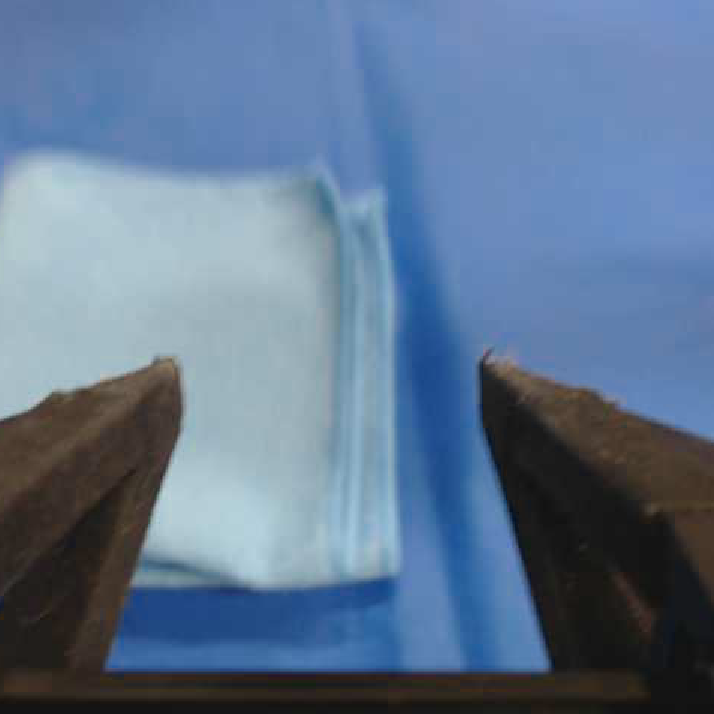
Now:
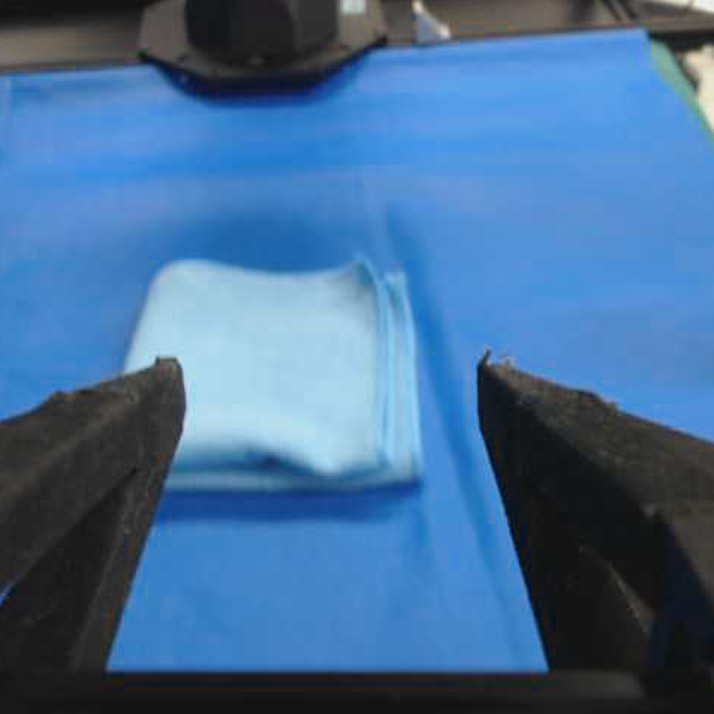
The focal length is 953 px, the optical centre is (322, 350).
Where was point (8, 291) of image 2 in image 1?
out of view
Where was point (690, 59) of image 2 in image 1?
out of view
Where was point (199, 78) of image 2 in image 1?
out of view
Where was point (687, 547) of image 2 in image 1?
on the gripper
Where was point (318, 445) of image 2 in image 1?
[246, 528]
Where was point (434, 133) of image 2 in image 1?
out of view
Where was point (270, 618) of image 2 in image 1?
out of view
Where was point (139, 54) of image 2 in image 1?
out of view
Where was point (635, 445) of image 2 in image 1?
on the gripper
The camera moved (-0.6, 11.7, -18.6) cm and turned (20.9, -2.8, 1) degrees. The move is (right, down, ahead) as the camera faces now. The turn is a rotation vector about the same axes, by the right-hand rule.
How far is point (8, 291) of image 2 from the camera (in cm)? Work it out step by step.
In image 1: out of view, so can't triangulate
Depth ~ 56.0 cm
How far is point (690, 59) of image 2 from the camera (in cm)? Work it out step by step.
In image 1: out of view, so can't triangulate
Depth ~ 76.5 cm
